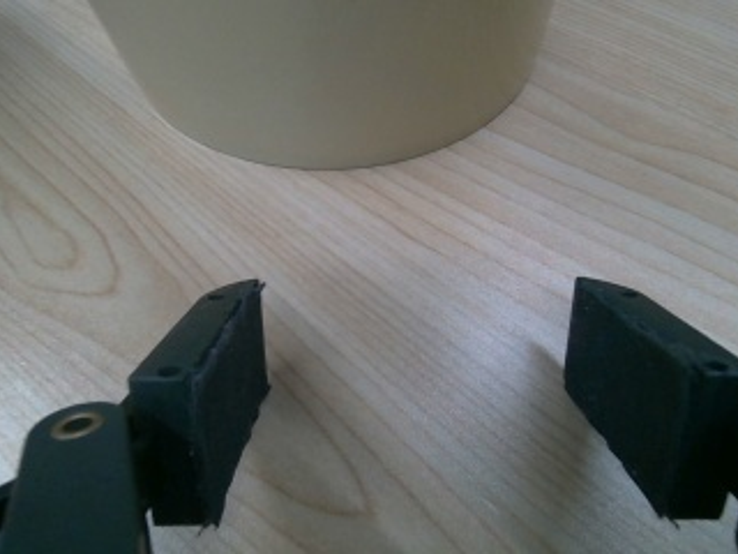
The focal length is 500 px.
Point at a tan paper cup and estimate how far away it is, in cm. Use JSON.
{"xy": [303, 84], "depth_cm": 11.2}
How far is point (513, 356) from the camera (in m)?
0.109
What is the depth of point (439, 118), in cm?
12.9
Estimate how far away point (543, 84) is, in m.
0.153
